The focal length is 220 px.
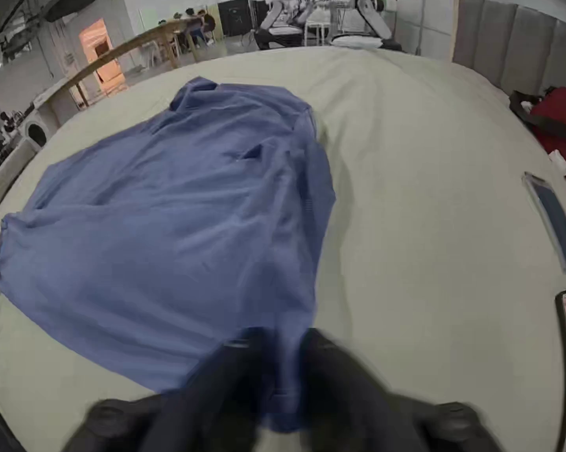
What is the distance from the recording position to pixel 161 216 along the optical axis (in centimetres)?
14.1

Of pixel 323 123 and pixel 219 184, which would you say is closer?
pixel 219 184

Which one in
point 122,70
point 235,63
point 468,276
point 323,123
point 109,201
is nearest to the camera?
point 468,276

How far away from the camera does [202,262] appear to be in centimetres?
11.5

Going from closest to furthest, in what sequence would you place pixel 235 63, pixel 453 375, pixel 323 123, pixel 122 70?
pixel 453 375, pixel 323 123, pixel 235 63, pixel 122 70

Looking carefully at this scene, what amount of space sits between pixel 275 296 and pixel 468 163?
0.777 feet

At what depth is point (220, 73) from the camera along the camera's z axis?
47.4cm

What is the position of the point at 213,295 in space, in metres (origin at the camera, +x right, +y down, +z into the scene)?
(-0.035, 0.035, 0.105)

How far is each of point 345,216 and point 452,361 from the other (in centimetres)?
11.7

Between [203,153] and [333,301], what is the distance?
6.31 inches

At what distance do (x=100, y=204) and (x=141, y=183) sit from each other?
5.5cm

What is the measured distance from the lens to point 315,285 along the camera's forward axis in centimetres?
12.1

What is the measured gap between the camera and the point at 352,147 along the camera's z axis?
7.90 inches

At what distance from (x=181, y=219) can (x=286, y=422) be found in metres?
0.13

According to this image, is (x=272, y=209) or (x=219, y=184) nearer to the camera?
(x=272, y=209)

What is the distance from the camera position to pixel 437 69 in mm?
441

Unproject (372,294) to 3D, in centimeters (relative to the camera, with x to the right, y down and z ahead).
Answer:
(5.1, 3.9, 11.7)

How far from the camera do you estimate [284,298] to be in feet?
0.33

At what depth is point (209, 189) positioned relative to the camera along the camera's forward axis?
0.15 meters

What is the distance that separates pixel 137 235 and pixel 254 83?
359 mm

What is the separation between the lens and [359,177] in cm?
17.4

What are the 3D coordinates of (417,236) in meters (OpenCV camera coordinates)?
(0.092, 0.006, 0.135)

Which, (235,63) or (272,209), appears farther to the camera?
(235,63)
